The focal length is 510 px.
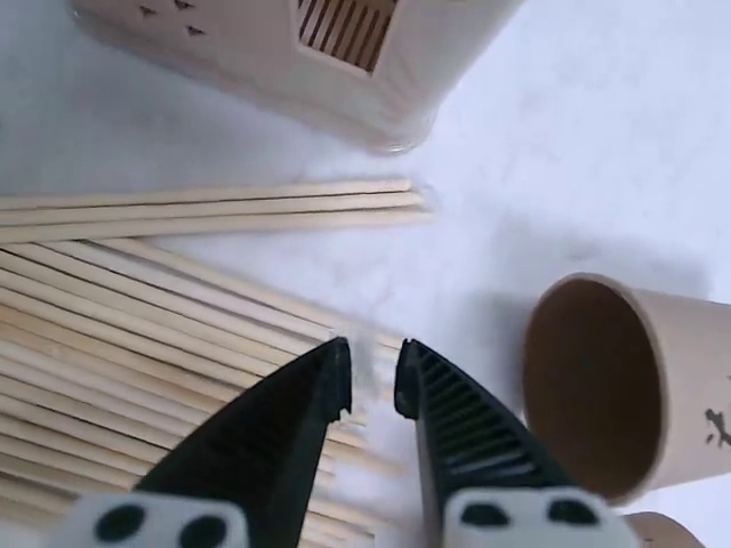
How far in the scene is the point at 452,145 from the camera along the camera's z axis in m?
0.208

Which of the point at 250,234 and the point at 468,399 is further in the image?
the point at 250,234

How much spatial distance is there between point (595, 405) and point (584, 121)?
11.6 centimetres

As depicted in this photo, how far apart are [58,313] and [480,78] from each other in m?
0.184

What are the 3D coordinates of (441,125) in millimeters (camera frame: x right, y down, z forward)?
(26, -60, 207)

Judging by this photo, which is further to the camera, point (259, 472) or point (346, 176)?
point (346, 176)

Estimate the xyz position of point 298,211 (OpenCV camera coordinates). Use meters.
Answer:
(-0.030, -0.024, 0.200)

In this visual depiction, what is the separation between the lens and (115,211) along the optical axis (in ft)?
0.622

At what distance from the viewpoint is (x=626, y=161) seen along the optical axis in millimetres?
219

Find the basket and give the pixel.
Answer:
(287, 47)

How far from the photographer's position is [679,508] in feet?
0.735

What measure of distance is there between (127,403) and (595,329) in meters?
0.179

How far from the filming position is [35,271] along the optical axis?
7.33 inches

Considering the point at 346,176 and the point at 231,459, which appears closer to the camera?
the point at 231,459

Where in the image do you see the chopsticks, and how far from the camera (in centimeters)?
[137,320], 19.0 centimeters

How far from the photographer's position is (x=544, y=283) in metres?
0.214

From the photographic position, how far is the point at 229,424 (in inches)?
3.88

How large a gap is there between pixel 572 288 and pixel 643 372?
5.1 centimetres

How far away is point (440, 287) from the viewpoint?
0.208 m

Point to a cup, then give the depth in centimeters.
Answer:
(593, 377), 20.4 centimeters
